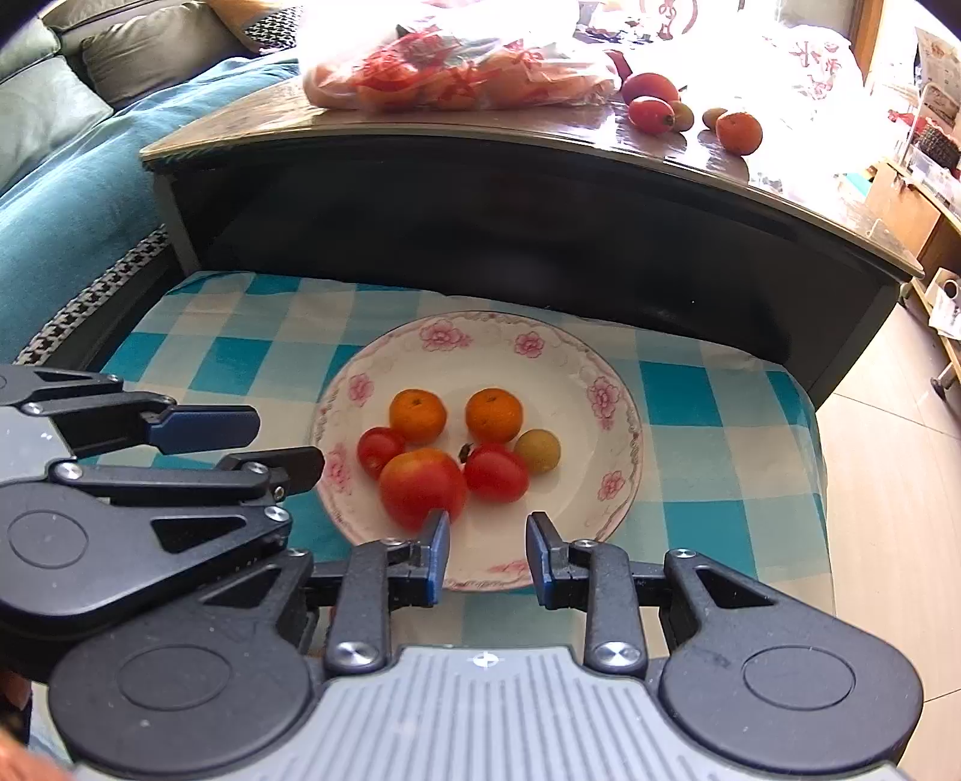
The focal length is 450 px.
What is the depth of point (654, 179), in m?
0.22
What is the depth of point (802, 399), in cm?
28.9
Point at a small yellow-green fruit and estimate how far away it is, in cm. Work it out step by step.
Pixel: (538, 451)
Edges: (526, 431), (553, 470)
Span in the image = √((553 − 526)² + (470 − 431)²) = 47 px
Real span ≈ 2.5 cm
Distance from the camera = focal length × real span / span in the image = 450 × 2.5 / 47 = 23.9 cm
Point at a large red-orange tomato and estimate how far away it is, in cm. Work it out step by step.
Pixel: (421, 487)
Edges: (382, 504), (460, 471)
Span in the image = √((460 − 382)² + (504 − 471)²) = 85 px
Real span ≈ 4.2 cm
Distance from the camera = focal length × real span / span in the image = 450 × 4.2 / 85 = 22.2 cm
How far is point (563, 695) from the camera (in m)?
0.05
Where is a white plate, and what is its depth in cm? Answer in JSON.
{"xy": [607, 457], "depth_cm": 24.4}
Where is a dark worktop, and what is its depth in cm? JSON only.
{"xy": [541, 199], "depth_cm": 26.3}
